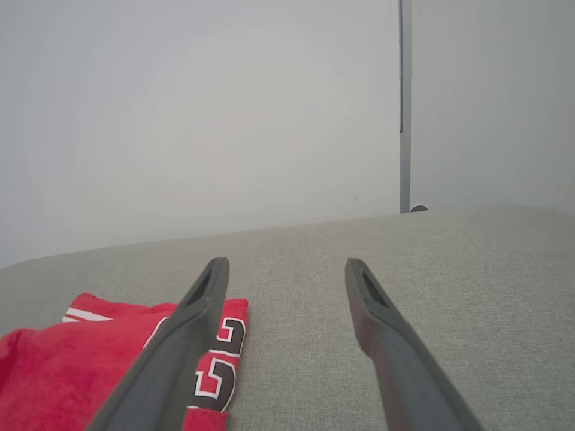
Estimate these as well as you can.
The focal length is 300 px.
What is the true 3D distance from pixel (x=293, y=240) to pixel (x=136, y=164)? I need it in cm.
53.7 centimetres
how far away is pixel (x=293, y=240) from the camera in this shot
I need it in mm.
443 millimetres
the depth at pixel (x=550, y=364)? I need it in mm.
212 millimetres
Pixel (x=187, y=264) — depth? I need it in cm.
42.3 centimetres
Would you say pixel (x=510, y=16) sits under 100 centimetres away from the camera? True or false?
true
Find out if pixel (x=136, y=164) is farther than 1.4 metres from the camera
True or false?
false
